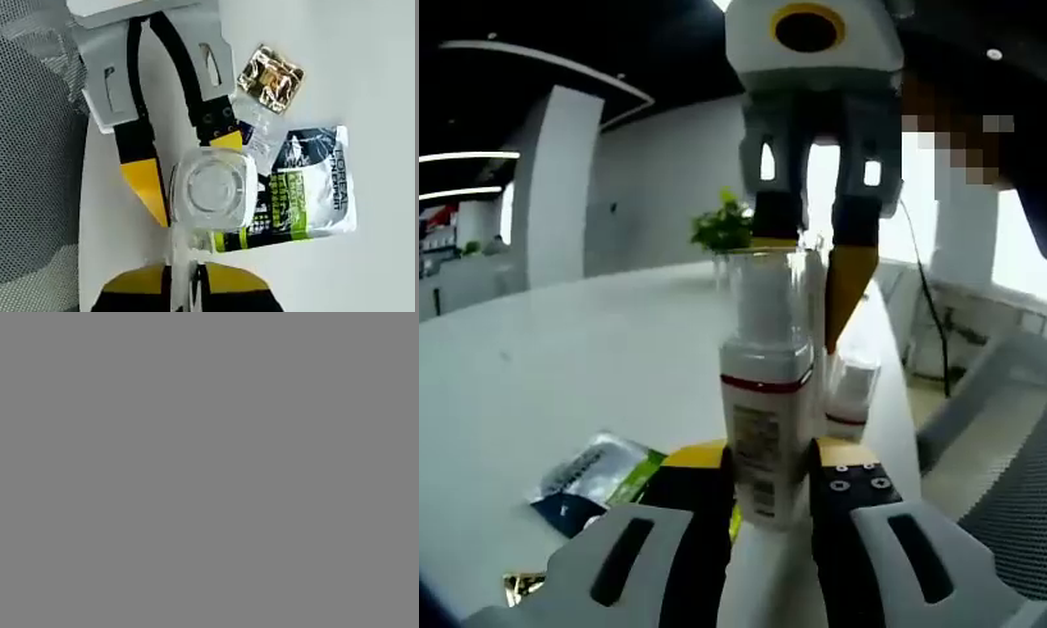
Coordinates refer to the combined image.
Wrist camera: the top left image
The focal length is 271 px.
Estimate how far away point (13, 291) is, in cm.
20.6
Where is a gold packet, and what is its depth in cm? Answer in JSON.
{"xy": [273, 81], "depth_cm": 28.0}
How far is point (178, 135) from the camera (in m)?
0.273
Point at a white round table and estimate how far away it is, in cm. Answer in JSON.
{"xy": [396, 92], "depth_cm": 27.5}
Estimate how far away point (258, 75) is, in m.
0.282
